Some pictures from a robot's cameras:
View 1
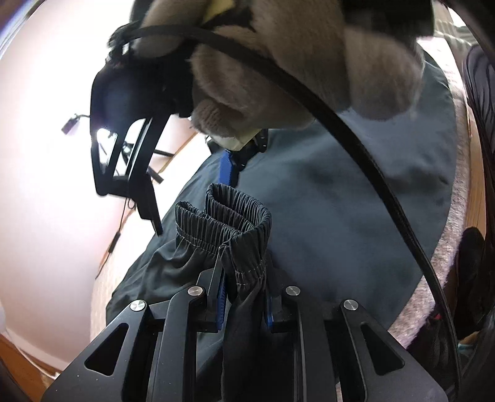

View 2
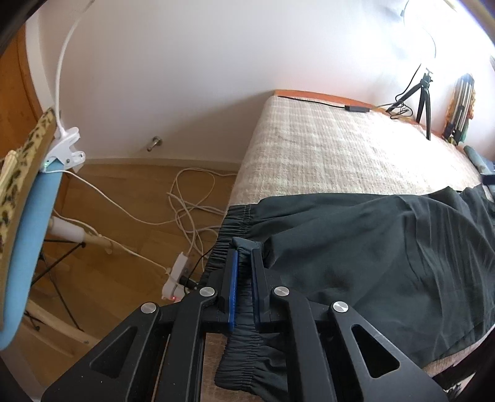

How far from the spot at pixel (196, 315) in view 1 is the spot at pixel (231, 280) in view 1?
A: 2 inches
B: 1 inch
B
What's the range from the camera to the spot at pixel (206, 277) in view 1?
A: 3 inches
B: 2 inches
A
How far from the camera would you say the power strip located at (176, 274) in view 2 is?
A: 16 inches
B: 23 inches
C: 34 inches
A
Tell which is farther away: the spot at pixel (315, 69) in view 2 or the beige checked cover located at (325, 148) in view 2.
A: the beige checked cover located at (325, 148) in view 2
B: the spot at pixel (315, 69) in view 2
B
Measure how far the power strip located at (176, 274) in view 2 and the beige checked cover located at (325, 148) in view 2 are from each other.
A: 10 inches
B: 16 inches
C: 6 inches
B
